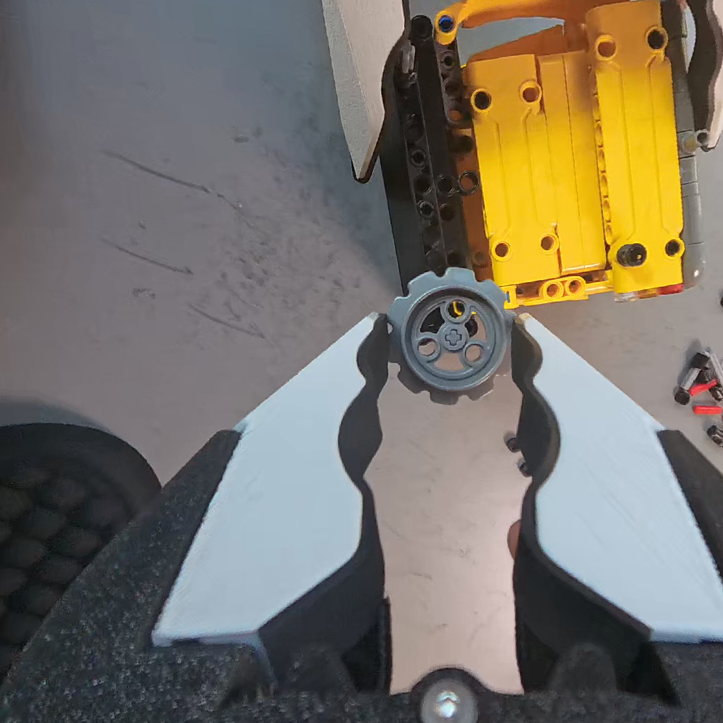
The grey wheel hub near (449, 342) is how far from the camera?
Options: 258 millimetres | 148 millimetres
148 millimetres
Which is closer to where the photo was taken from, the surface at (691, 495) or the surface at (131, 28)?
Options: the surface at (691, 495) | the surface at (131, 28)
the surface at (691, 495)
how far away is the surface at (16, 327) from the camera in this shot
Options: 123 millimetres | 27 millimetres | 58 millimetres | 260 millimetres
260 millimetres
Nearer to camera: the surface at (104, 169), or the surface at (197, 578)?
Options: the surface at (104, 169) | the surface at (197, 578)
the surface at (197, 578)
I want to know how far the surface at (690, 556) is from the grey wheel hub near (449, 342).
Options: 92 millimetres | 168 millimetres
92 millimetres
how far away is the surface at (252, 577) from the surface at (197, 578)
No need to be exact.
7 millimetres
